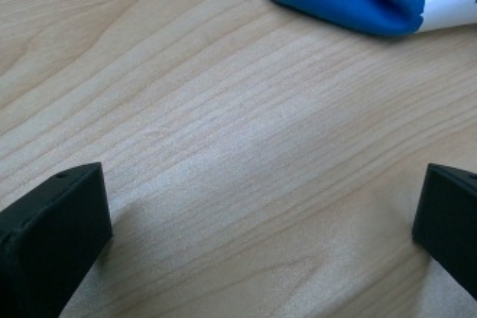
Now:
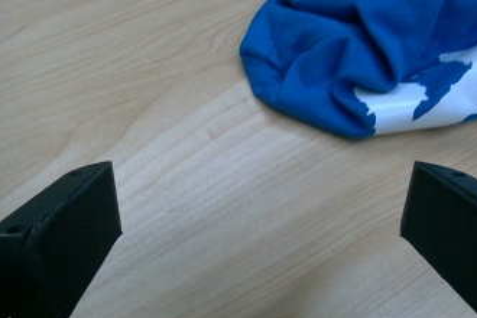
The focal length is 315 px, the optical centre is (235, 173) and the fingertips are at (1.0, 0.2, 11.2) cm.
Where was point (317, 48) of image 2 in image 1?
out of view
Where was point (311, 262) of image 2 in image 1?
[341, 187]
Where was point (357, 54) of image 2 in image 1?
out of view
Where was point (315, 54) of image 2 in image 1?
out of view
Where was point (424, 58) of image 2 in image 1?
out of view
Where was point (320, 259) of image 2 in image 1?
[352, 184]
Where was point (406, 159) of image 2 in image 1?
[459, 64]
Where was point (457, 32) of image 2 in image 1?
out of view
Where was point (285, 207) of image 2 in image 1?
[305, 121]
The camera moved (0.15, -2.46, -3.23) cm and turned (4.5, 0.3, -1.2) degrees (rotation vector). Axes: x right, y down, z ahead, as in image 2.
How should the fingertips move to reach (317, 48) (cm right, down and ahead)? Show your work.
In image 1: out of view, so can't triangulate
Depth ≈ 15.7 cm
Right of the camera = (x - centre x) * depth / focal length = (317 - 235) * 15.7 / 315 = 4.1 cm
Down from the camera = (y - centre y) * depth / focal length = (48 - 173) * 15.7 / 315 = -6.2 cm
Offset = (right, down, depth) - fingertips = (4.1, -6.2, 15.7) - (1.0, 0.2, 11.2) = (3.1, -6.4, 4.5) cm
Between the fingers? no
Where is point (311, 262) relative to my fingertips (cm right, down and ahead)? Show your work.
In image 1: (341, 187)
Lens distortion: small
With the camera's turn undone = (341, 187) rotated by (-4.5, -0.3, 1.2) degrees = (339, 214)
Parallax in y = 214 - 262 = -48 px
Pixels from centre = 214 - 173 = 41 px
Depth = (focal length * move down - pixels from centre * move ahead) / parallax = (315 * (-2.46) - 41 * (-3.23)) / (-48) = (-774.9 - (-132.43)) / (-48) = -642.47 / (-48) = 13.4 cm
Right of the camera = (x - centre x) * depth / focal length = (311 - 235) * 13.4 / 315 = 3.2 cm
Down from the camera = (y - centre y) * depth / focal length = (262 - 173) * 13.4 / 315 = 3.8 cm
Offset = (right, down, depth) - fingertips = (3.2, 3.8, 13.4) - (1.0, 0.2, 11.2) = (2.2, 3.6, 2.2) cm
Between the fingers? no
